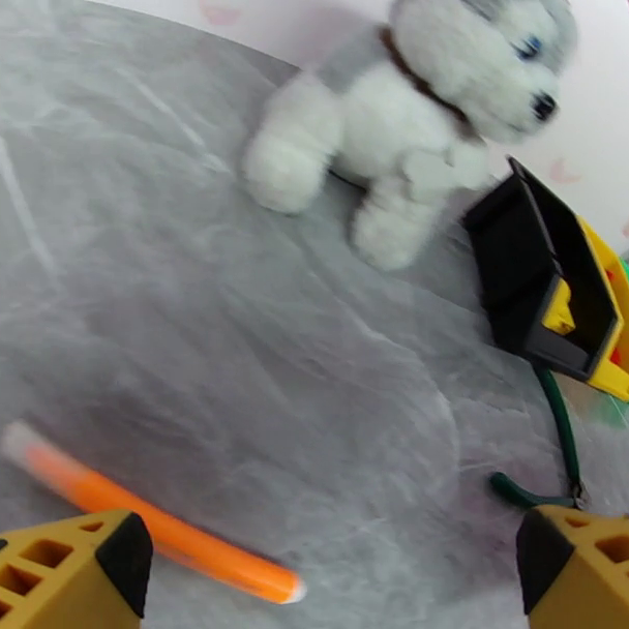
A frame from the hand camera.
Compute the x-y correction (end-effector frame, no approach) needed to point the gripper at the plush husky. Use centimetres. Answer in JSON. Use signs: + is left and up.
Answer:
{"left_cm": -3.4, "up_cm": 8.8}
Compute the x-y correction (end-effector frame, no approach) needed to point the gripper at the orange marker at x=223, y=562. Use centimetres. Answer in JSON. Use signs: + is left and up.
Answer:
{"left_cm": 4.5, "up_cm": -6.2}
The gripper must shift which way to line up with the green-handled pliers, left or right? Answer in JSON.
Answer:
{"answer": "right"}
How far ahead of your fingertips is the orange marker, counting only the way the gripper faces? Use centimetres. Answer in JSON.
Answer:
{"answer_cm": 2.8}
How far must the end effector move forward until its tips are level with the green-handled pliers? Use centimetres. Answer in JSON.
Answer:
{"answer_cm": 12.1}
